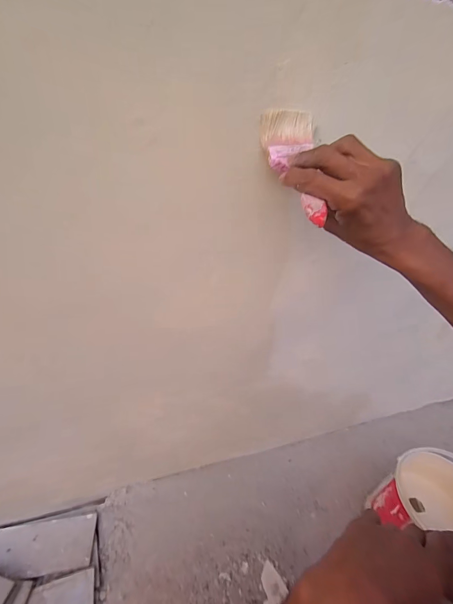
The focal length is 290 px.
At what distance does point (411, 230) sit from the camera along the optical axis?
0.283 metres

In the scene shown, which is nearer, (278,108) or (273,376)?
(278,108)

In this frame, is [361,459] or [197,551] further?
[361,459]

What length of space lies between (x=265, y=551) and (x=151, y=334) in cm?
51.6

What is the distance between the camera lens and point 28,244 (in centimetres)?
41.8

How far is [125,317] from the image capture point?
0.539 meters

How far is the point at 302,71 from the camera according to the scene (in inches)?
12.90

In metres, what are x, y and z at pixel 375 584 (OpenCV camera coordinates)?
(0.111, 0.210, 0.213)

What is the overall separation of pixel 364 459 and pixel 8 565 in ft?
2.709

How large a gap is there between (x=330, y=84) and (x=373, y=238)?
8.24 inches

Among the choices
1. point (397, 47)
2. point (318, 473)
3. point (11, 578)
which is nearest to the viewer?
point (397, 47)

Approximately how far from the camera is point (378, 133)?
0.381m

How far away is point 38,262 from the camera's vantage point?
437 mm

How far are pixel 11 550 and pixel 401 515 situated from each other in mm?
757

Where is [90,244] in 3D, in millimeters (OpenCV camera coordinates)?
(-227, -97, 478)

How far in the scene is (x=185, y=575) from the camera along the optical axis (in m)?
0.551

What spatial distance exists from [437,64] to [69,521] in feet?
3.299

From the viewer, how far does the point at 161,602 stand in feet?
1.709

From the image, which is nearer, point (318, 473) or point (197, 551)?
point (197, 551)

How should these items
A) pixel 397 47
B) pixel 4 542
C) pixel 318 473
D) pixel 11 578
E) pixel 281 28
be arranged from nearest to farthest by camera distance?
pixel 281 28 < pixel 397 47 < pixel 11 578 < pixel 4 542 < pixel 318 473

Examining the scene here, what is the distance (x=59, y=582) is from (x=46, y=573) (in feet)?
0.099

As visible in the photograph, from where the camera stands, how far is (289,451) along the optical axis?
30.63 inches

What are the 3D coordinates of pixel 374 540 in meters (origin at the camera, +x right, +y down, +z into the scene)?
(0.123, 0.199, 0.239)
